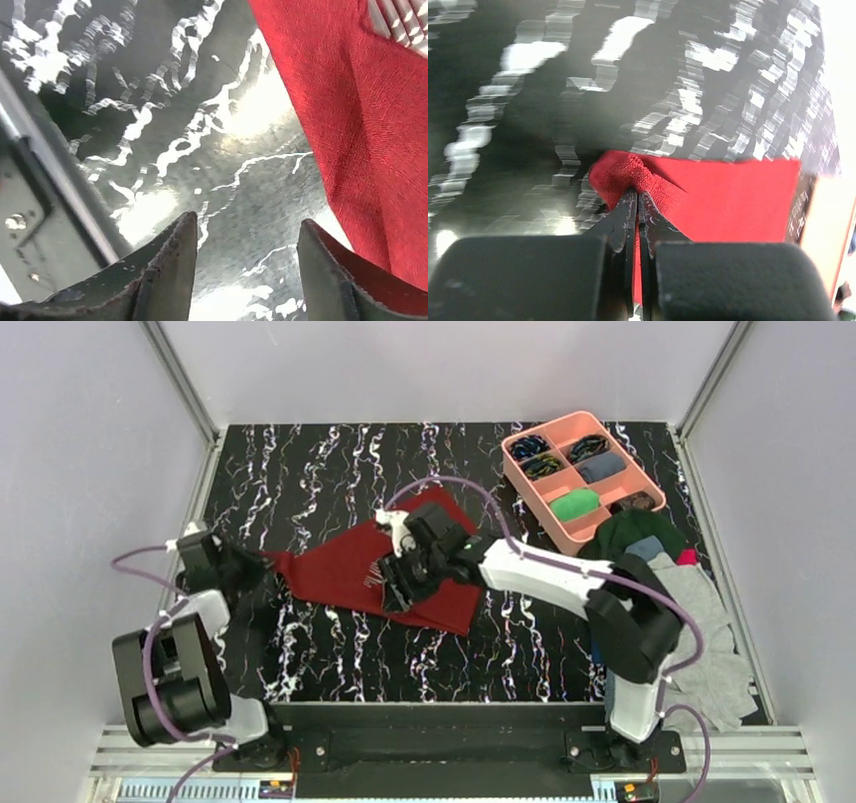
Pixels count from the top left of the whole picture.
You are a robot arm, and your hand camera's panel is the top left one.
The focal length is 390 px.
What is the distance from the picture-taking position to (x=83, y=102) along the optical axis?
0.988 feet

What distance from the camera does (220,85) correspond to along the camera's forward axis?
0.237m

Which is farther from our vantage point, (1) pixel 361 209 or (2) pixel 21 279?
(2) pixel 21 279

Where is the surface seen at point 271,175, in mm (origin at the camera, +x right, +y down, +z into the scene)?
(34, 9, 229)

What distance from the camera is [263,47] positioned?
218 mm

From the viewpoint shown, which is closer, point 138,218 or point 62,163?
point 138,218

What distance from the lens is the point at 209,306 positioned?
271mm

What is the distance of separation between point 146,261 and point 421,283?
0.143 m

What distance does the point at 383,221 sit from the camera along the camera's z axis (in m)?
0.188

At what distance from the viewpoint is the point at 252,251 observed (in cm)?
24.4

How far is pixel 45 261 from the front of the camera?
355 mm

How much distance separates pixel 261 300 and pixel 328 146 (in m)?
0.113

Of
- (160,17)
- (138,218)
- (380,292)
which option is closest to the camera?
(380,292)

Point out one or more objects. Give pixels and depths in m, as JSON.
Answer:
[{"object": "metal rail", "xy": [12, 110], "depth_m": 0.352}]

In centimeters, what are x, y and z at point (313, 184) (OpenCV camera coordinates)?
(5.6, 1.3, 21.5)

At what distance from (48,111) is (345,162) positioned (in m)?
0.242

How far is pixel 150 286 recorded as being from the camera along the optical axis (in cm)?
8.5
